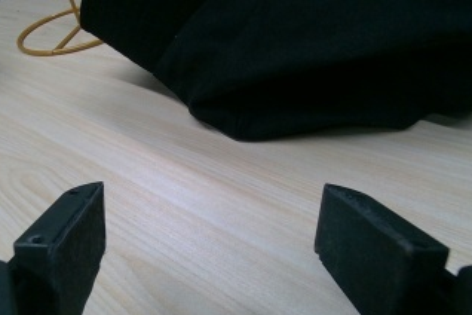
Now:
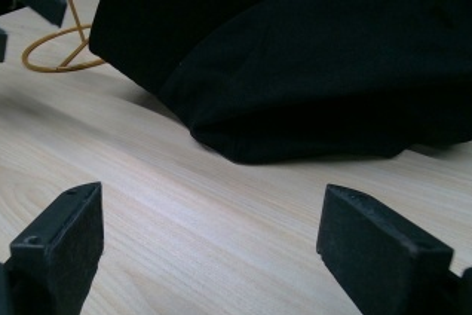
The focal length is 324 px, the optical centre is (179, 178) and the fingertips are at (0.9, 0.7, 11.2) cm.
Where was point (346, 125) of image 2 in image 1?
[355, 95]
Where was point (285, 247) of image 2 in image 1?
[290, 226]
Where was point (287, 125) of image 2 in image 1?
[291, 98]
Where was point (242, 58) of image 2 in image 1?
[241, 26]
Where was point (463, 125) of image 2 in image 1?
out of view
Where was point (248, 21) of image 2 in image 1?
out of view
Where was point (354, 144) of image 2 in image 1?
[363, 116]
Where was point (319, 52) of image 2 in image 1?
[324, 14]
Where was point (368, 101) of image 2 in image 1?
[379, 68]
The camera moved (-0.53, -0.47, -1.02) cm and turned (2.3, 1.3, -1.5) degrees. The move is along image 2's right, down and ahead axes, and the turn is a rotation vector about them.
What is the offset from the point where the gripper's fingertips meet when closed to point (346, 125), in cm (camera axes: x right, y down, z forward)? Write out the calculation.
In image 1: (355, 95)
Lens distortion: small, but there's too little parallax to triangulate reliably
Estimated depth: about 19.9 cm
Right of the camera = (x - centre x) * depth / focal length = (346 - 179) * 19.9 / 324 = 10.3 cm
Down from the camera = (y - centre y) * depth / focal length = (125 - 178) * 19.9 / 324 = -3.3 cm
From the fingertips = (right, down, depth) - fingertips = (10.3, -3.3, 19.9) - (0.9, 0.7, 11.2) = (9.4, -4.0, 8.7) cm
Between the fingers? no
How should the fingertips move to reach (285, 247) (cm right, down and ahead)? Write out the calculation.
In image 1: (290, 226)
Lens distortion: small
Without the rotation = (290, 226) rotated by (-2.3, -1.3, 1.5) degrees = (281, 242)
Parallax in y = 242 - 247 = -5 px, too small to triangulate
Estimated depth: about 16.4 cm
Right of the camera = (x - centre x) * depth / focal length = (285 - 179) * 16.4 / 324 = 5.4 cm
Down from the camera = (y - centre y) * depth / focal length = (247 - 178) * 16.4 / 324 = 3.5 cm
From the fingertips = (right, down, depth) - fingertips = (5.4, 3.5, 16.4) - (0.9, 0.7, 11.2) = (4.5, 2.8, 5.2) cm
Between the fingers? no
